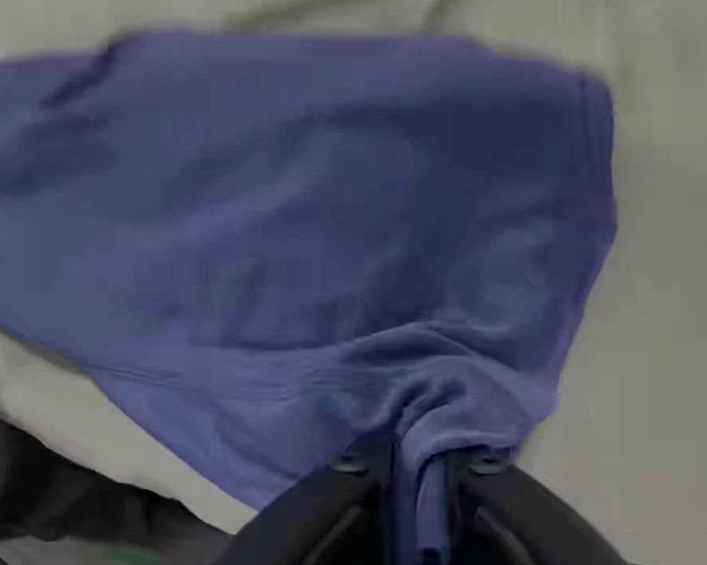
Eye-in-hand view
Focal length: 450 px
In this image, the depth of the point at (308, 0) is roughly 23 centimeters.
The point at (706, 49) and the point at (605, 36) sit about 7 centimeters from each other.
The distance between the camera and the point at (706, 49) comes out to 19 centimeters.
